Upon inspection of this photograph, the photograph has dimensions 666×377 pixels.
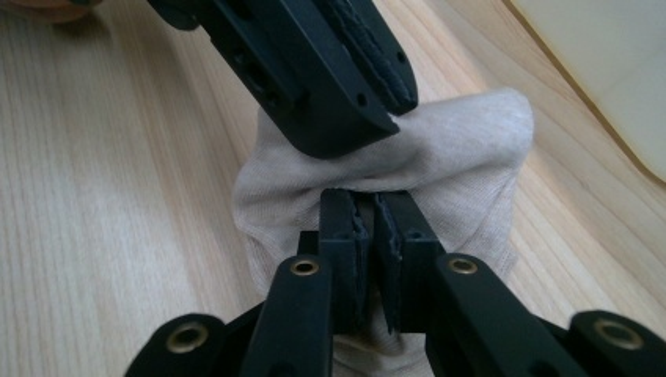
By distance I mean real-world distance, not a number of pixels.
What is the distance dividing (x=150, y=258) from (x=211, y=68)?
81 mm

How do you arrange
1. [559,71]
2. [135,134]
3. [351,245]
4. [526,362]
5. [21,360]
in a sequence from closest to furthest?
[526,362], [351,245], [21,360], [135,134], [559,71]

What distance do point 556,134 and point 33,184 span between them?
203mm

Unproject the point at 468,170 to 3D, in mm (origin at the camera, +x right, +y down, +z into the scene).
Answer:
(35, -5, 87)

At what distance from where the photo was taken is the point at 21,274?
104mm

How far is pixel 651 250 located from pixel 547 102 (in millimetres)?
71

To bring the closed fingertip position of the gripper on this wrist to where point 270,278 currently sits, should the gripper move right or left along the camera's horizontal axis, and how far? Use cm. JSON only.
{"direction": "left", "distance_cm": 2.6}

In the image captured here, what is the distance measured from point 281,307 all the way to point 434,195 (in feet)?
0.169

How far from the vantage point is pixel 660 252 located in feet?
0.423

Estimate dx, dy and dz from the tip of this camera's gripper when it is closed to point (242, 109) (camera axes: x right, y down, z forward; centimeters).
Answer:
(-4.5, -3.8, 2.4)

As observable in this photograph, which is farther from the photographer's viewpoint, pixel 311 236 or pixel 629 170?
pixel 629 170

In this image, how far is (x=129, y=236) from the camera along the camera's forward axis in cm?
11.2

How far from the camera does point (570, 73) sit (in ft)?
0.514

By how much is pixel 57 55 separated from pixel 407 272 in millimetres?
162

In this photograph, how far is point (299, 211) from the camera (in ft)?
0.298

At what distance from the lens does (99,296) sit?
104mm

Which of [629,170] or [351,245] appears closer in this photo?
[351,245]

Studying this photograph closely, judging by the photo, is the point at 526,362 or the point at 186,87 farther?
the point at 186,87

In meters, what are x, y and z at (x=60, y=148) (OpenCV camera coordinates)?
(-0.098, -0.014, 0.122)

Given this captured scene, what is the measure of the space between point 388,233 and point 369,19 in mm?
49

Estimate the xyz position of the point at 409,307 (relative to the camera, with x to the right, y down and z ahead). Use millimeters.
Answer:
(16, 24, 70)

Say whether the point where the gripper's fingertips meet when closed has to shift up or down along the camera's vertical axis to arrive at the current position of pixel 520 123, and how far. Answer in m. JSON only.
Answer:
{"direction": "up", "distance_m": 0.023}

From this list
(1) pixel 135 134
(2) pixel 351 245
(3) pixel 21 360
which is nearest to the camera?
(2) pixel 351 245

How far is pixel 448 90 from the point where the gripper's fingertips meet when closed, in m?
0.077

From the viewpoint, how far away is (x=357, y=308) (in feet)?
0.232

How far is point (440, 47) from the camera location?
0.162 metres

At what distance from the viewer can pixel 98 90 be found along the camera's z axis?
134 mm
